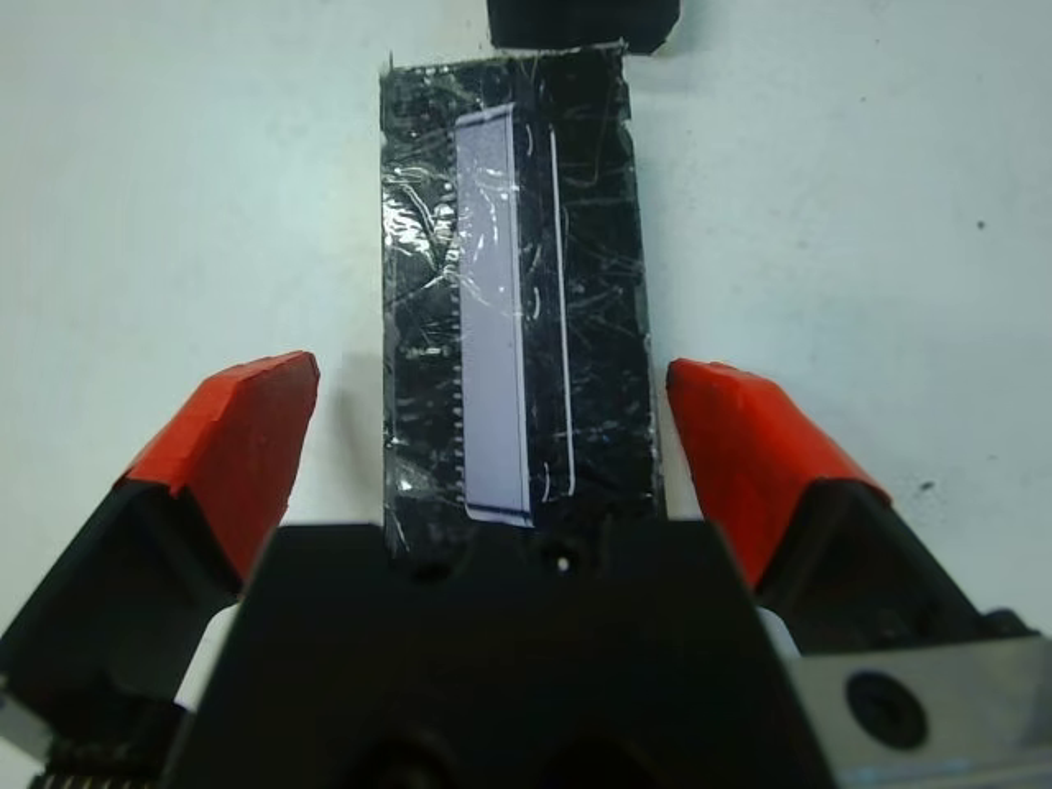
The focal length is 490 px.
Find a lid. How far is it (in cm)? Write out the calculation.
Pixel: (512, 298)
Edge pixels: (384, 314), (642, 292)
Size in the image = √((642 − 384)² + (314 − 292)²) = 259 px
Real size ≈ 5.4 cm
Depth = focal length × real size / size in the image = 490 × 5.4 / 259 = 10.2 cm
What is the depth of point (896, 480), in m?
0.113
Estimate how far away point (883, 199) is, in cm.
12.0
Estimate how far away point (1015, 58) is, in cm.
11.9
